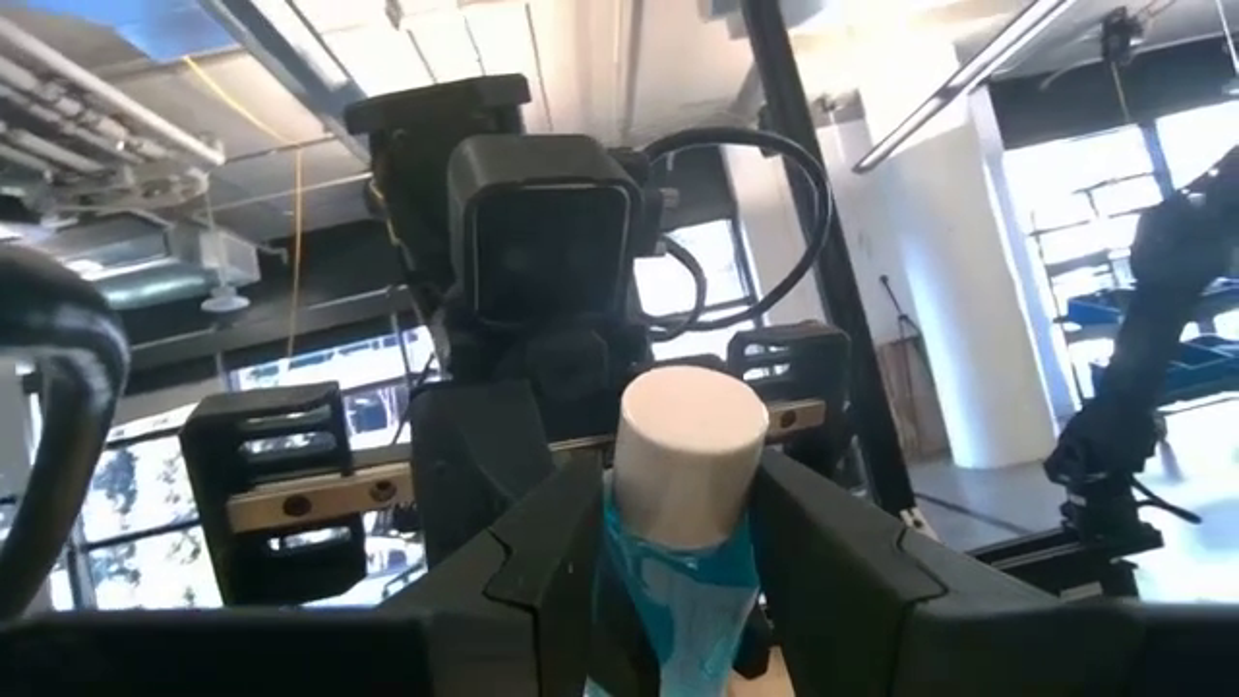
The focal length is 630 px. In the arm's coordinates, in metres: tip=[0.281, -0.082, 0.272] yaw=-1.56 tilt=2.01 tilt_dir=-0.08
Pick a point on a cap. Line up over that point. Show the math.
Cap: at (690, 457)
Where the gripper would land: (715, 627)
Gap right in the picture ≈ 0.000 m
Gap up in the picture ≈ -0.023 m, ignoring height (the point only appears above the landing spot because of the viewpoint)
Picture right, in the arm's axes = (cos(yaw), sin(yaw)) = (cos(-1.56), sin(-1.56)) = (0.011, -1.000)
Picture up, in the arm's axes = (-sin(yaw), cos(yaw)) = (1.000, 0.011)
Move = gap right × picture right + gap up × picture up = 0.000 × (0.011, -1.000) + (-0.023) × (1.000, 0.011) = (-0.023, 0.000) m
Goal = tip + move = (0.281, -0.082) + (-0.023, 0.000) = (0.258, -0.082) m
Length of the move = √((-0.023)² + 0.000²) = 0.023 m
Lined up before moving (within 0.02 m)? 0.023 ≥ 0.02, so no
